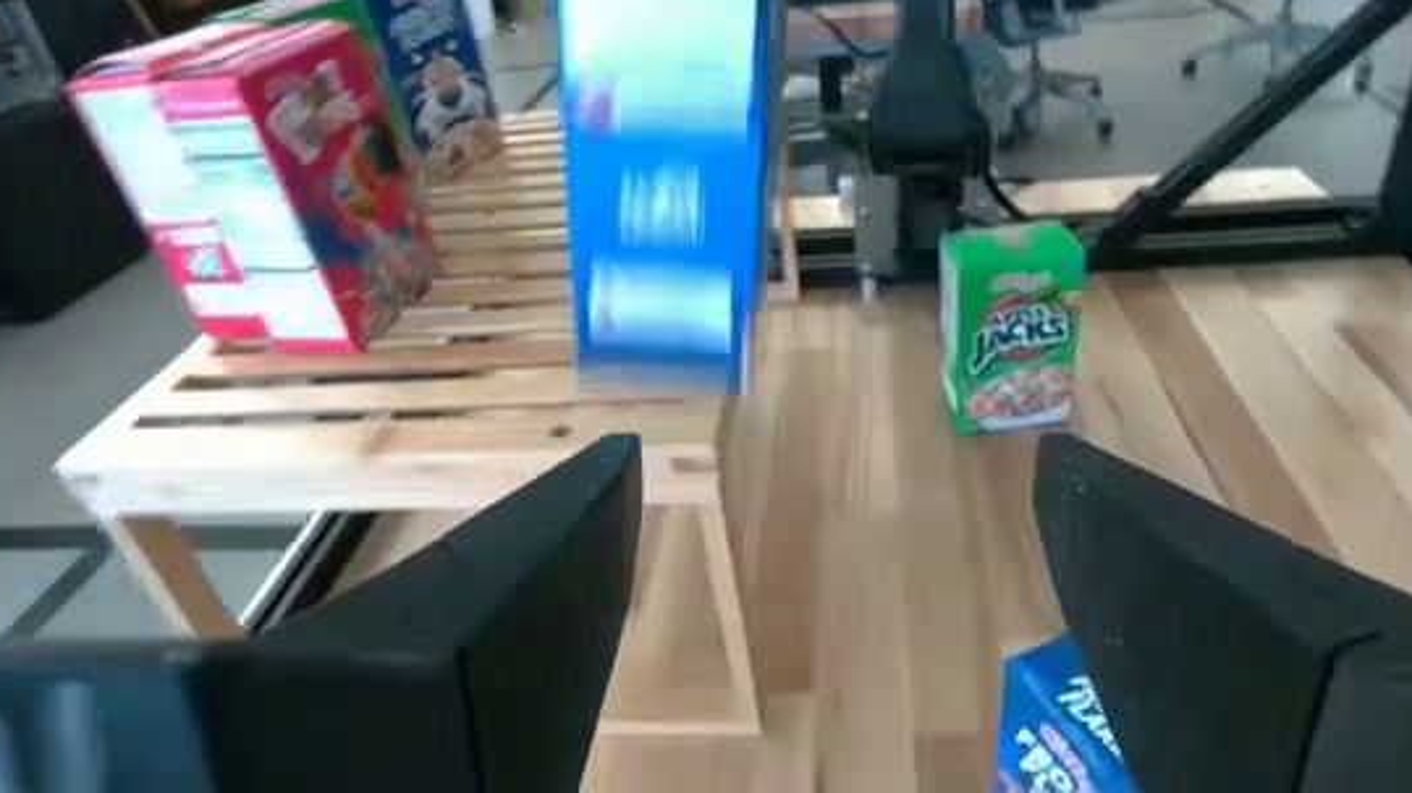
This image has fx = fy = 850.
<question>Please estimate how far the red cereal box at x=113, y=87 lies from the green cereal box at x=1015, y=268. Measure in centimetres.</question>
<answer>Approximately 42.0 cm.</answer>
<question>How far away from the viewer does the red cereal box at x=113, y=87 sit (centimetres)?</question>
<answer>Approximately 31.7 cm.</answer>
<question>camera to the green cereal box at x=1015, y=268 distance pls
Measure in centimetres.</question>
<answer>The depth is 47.6 cm.</answer>
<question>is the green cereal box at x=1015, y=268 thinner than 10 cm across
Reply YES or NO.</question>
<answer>YES</answer>
